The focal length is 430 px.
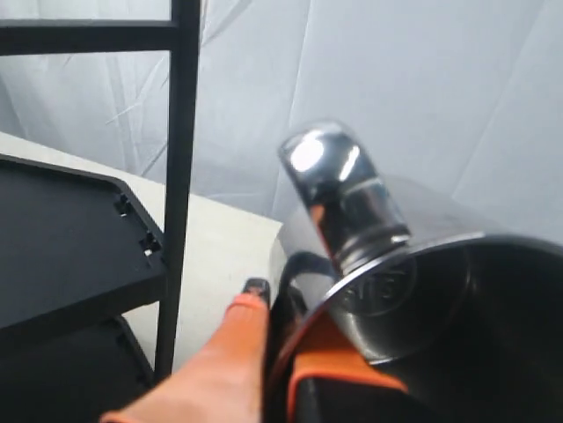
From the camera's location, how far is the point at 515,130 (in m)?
0.517

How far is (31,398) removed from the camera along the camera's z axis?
1.180ft

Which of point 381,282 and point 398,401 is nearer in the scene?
point 398,401

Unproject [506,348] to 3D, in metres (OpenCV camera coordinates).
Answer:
(0.067, 0.046, 0.130)

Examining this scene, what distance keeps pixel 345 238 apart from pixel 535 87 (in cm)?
50.2

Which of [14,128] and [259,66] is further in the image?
[14,128]

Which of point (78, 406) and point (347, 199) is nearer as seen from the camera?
point (347, 199)

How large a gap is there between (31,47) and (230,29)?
1.269ft

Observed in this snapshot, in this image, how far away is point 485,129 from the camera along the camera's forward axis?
52.6 centimetres

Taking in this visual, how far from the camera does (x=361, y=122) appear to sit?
0.559 metres

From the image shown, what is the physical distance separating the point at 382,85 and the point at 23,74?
1.828ft

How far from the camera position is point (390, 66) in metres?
0.514

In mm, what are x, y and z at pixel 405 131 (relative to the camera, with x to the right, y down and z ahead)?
(160, -80, 553)

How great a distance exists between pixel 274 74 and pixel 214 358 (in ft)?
1.640

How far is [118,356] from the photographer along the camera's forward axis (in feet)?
1.323

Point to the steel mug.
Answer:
[413, 264]

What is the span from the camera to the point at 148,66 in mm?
591

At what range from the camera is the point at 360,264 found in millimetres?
80
